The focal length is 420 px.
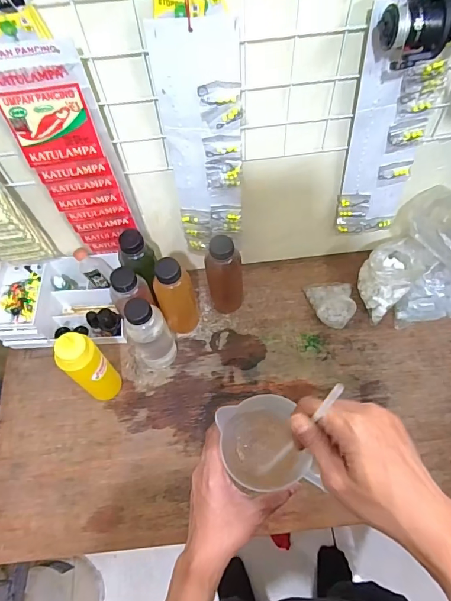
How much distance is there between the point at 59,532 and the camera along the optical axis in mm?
669

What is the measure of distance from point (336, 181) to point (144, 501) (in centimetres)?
61.3

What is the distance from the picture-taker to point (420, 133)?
0.58 m

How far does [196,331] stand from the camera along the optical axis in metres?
0.81

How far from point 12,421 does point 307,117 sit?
2.299 ft

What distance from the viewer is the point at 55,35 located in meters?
0.45

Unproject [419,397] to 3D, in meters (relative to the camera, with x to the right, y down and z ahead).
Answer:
(0.338, 0.169, 0.731)

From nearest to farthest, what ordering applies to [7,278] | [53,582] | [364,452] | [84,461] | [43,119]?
[364,452], [43,119], [84,461], [7,278], [53,582]

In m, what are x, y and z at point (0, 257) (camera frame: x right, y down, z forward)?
(-0.395, -0.075, 0.736)

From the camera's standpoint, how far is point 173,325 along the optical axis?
77.4 centimetres

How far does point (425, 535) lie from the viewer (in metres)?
0.30

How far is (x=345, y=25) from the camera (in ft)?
1.54

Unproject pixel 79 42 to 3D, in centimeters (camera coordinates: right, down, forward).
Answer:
(-16.2, -28.6, 46.4)

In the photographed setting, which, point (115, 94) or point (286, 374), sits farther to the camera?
point (286, 374)

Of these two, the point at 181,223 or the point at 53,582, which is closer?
the point at 181,223

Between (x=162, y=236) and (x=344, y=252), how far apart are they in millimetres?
367

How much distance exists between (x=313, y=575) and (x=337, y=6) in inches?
53.85

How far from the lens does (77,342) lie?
0.61 meters

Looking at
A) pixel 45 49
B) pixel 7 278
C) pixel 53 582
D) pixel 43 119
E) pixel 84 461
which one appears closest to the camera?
pixel 45 49

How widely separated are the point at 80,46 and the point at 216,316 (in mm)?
496

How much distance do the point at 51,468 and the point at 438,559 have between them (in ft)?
2.01

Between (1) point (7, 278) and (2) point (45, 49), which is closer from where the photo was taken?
(2) point (45, 49)

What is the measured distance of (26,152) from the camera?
533 mm
